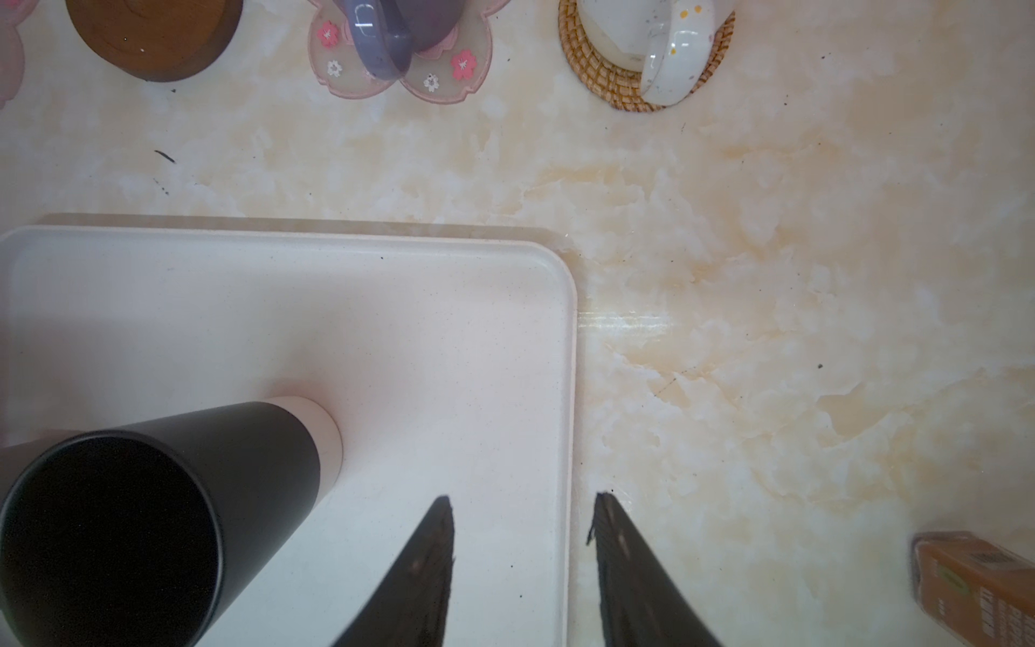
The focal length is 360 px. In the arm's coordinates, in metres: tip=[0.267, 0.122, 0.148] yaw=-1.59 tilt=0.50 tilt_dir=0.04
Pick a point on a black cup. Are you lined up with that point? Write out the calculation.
Black cup: at (224, 470)
Where the gripper would land: (529, 407)
Offset right in the image: about -0.115 m
Offset up in the image: about -0.004 m
Image right, in the arm's axes = (cos(yaw), sin(yaw)) = (cos(-1.59), sin(-1.59)) = (-0.019, -1.000)
Image up, in the arm's axes = (-sin(yaw), cos(yaw)) = (1.000, -0.019)
Move = offset right * image right + offset up * image up = -0.115 * (-0.019, -1.000) + (-0.004) * (1.000, -0.019) = (-0.002, 0.115) m
New position = tip + move = (0.267, 0.122) + (-0.002, 0.115) = (0.265, 0.237) m
Length of the move = sqrt((-0.002)^2 + 0.115^2) = 0.115 m
Lined up (within 0.02 m)? 0.115 >= 0.02, so no
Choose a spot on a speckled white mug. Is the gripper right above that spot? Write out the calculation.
Speckled white mug: at (655, 36)
Where the gripper would land: (529, 407)
Offset right in the image: about 0.058 m
Offset up in the image: about 0.169 m
Image right, in the arm's axes = (cos(yaw), sin(yaw)) = (cos(-1.59), sin(-1.59)) = (-0.019, -1.000)
Image up, in the arm's axes = (-sin(yaw), cos(yaw)) = (1.000, -0.019)
Move = offset right * image right + offset up * image up = 0.058 * (-0.019, -1.000) + 0.169 * (1.000, -0.019) = (0.168, -0.061) m
New position = tip + move = (0.267, 0.122) + (0.168, -0.061) = (0.435, 0.061) m
Length of the move = sqrt(0.168^2 + (-0.061)^2) = 0.179 m
Lined up (within 0.02 m)? 0.179 >= 0.02, so no
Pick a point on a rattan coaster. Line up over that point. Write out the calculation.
Rattan coaster: at (609, 79)
Where the gripper would land: (529, 407)
Offset right in the image: about 0.049 m
Offset up in the image: about 0.191 m
Image right, in the arm's axes = (cos(yaw), sin(yaw)) = (cos(-1.59), sin(-1.59)) = (-0.019, -1.000)
Image up, in the arm's axes = (-sin(yaw), cos(yaw)) = (1.000, -0.019)
Move = offset right * image right + offset up * image up = 0.049 * (-0.019, -1.000) + 0.191 * (1.000, -0.019) = (0.190, -0.053) m
New position = tip + move = (0.267, 0.122) + (0.190, -0.053) = (0.457, 0.069) m
Length of the move = sqrt(0.190^2 + (-0.053)^2) = 0.197 m
Lined up to begin with (within 0.02 m)? 0.197 >= 0.02, so no
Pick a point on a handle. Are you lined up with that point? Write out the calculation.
Handle: at (383, 39)
Where the gripper would land: (529, 407)
Offset right in the image: about -0.068 m
Offset up in the image: about 0.174 m
Image right, in the arm's axes = (cos(yaw), sin(yaw)) = (cos(-1.59), sin(-1.59)) = (-0.019, -1.000)
Image up, in the arm's axes = (-sin(yaw), cos(yaw)) = (1.000, -0.019)
Move = offset right * image right + offset up * image up = -0.068 * (-0.019, -1.000) + 0.174 * (1.000, -0.019) = (0.175, 0.065) m
New position = tip + move = (0.267, 0.122) + (0.175, 0.065) = (0.442, 0.187) m
Length of the move = sqrt(0.175^2 + 0.065^2) = 0.187 m
Lined up (within 0.02 m)? 0.187 >= 0.02, so no
